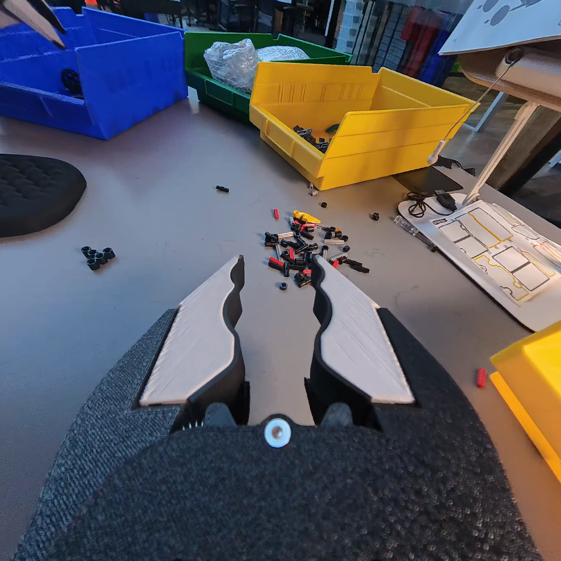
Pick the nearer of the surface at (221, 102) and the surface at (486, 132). the surface at (221, 102)
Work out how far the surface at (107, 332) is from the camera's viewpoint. 17.6cm
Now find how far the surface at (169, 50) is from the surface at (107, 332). 50.4cm
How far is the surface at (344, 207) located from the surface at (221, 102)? 34.3cm
